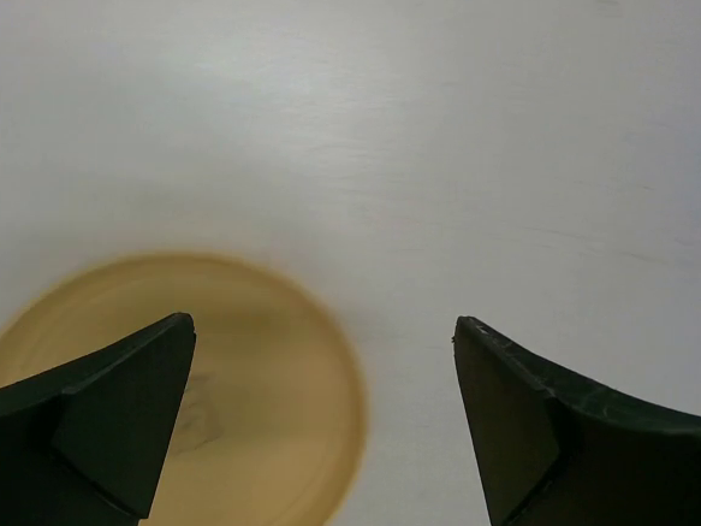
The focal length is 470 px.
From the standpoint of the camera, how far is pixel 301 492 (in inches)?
10.81

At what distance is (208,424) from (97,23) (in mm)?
213

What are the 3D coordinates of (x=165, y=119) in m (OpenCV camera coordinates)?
(-0.093, -0.072, 0.235)

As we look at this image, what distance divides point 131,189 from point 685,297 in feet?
1.240

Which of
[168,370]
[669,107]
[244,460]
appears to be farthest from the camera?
[669,107]

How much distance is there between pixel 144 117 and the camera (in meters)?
0.232

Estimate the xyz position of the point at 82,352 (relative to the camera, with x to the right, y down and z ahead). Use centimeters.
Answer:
(-14.1, 4.7, 24.2)

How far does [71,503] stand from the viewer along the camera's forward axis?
83 millimetres

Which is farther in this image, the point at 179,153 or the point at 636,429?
the point at 179,153

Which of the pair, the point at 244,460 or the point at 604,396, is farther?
the point at 244,460

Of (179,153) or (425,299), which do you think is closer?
(179,153)

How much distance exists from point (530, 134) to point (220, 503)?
0.944 feet

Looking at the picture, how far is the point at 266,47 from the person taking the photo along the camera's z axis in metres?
0.242

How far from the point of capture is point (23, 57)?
0.215 meters

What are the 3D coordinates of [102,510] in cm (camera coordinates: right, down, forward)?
(-5.1, 5.1, 9.4)

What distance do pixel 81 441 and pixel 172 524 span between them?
0.718 ft

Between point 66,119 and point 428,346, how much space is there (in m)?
0.233

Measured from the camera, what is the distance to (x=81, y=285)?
9.21 inches

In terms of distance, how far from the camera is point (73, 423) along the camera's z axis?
84 millimetres

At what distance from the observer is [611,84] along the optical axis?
0.301m

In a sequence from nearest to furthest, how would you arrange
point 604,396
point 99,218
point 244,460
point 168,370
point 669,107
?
point 604,396, point 168,370, point 99,218, point 244,460, point 669,107

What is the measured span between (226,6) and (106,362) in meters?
0.201

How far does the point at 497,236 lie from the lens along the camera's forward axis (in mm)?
296
